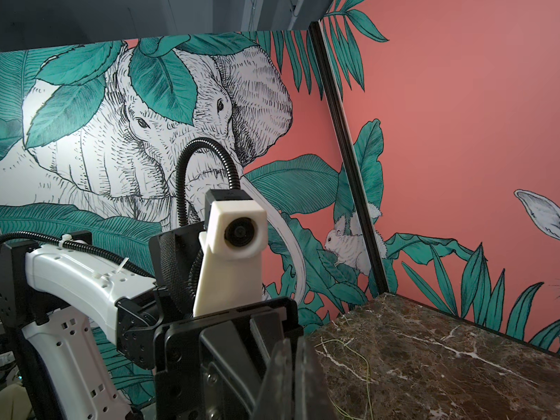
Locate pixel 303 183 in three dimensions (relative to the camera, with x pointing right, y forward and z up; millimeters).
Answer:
(85, 804, 83)

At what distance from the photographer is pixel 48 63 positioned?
61.2cm

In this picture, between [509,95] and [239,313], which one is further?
[509,95]

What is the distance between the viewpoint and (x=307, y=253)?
79.6 centimetres

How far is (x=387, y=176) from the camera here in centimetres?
72.0

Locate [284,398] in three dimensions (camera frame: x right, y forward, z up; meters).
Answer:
(0.001, 0.062, -0.047)

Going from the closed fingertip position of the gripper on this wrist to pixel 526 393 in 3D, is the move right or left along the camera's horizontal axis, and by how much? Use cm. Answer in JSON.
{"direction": "right", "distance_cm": 39.8}

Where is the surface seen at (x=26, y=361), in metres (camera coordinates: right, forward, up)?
(-0.352, 0.339, -0.197)

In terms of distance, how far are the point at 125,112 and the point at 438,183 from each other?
0.836 metres

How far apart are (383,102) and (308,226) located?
0.417 m

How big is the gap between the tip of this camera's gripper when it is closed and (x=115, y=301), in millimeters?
247

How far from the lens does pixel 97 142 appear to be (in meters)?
0.640

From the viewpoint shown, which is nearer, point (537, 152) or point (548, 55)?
point (548, 55)

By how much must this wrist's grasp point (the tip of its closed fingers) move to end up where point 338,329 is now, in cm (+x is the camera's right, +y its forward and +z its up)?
(17.2, 59.8, -28.3)

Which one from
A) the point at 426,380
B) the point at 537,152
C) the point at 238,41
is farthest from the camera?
the point at 238,41

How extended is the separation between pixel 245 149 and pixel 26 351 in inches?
23.65

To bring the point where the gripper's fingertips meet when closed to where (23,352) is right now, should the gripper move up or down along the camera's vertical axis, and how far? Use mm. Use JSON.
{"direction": "down", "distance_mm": 132}

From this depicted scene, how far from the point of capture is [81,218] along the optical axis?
0.625 metres

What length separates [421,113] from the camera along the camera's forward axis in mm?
572

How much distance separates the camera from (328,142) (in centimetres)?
83.6

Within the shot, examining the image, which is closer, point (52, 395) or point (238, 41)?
point (52, 395)

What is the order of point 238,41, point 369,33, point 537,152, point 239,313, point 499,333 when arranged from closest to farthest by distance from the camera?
point 239,313, point 537,152, point 499,333, point 369,33, point 238,41

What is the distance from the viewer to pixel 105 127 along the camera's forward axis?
64.6 cm

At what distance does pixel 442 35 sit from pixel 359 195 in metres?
0.466

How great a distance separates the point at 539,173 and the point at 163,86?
880 mm

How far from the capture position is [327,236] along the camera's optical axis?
820 millimetres

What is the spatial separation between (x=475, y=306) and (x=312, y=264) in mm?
447
